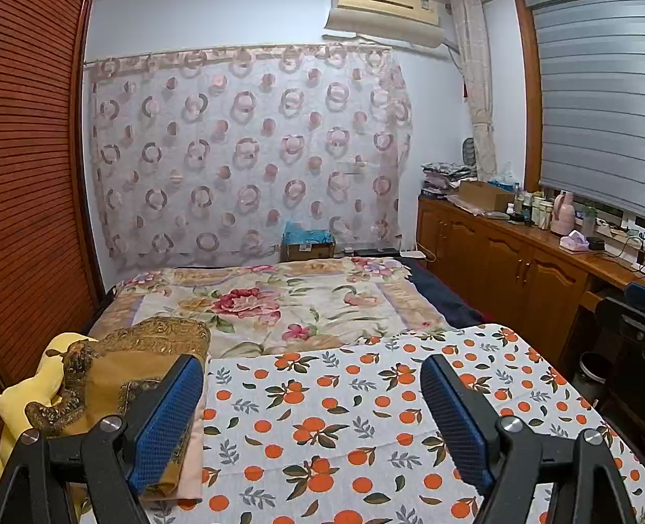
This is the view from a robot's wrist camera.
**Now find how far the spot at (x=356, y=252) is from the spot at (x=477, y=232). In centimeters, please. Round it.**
87cm.

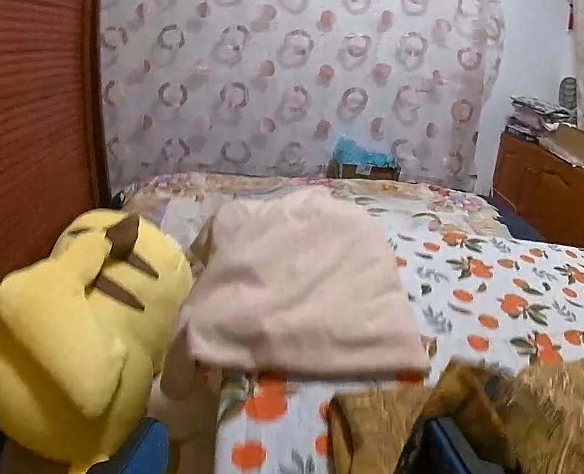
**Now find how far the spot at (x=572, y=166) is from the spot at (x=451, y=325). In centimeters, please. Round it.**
185cm.

